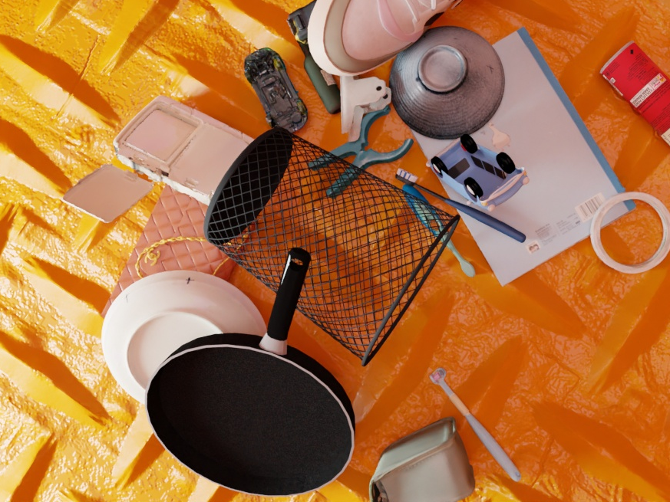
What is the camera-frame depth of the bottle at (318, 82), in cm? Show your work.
Edges: (301, 43), (338, 112)
True size across the line of sight ~ 9.3 cm
Size in pixels = sqrt((338 - 301)**2 + (112 - 43)**2) = 78 px
Focal length ~ 700 px
Depth = focal length * true size / size in pixels = 700 * 9.3 / 78 = 83.5 cm
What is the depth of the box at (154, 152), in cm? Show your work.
Edges: (201, 113), (104, 222)
True size across the line of sight ~ 16.3 cm
Size in pixels = sqrt((201 - 104)**2 + (222 - 113)**2) = 146 px
Depth = focal length * true size / size in pixels = 700 * 16.3 / 146 = 78.2 cm
